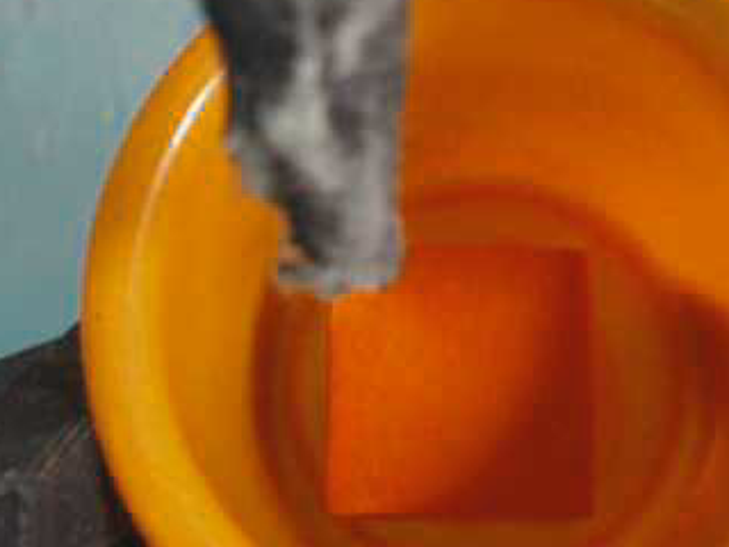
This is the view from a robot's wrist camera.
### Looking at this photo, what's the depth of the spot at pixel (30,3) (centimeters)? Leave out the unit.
21.8

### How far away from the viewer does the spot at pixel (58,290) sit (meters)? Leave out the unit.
0.203

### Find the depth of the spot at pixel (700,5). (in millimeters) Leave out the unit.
103

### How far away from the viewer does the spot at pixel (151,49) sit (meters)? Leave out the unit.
0.215

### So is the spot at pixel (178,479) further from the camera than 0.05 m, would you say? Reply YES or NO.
YES

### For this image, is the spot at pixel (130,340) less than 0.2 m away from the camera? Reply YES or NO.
YES

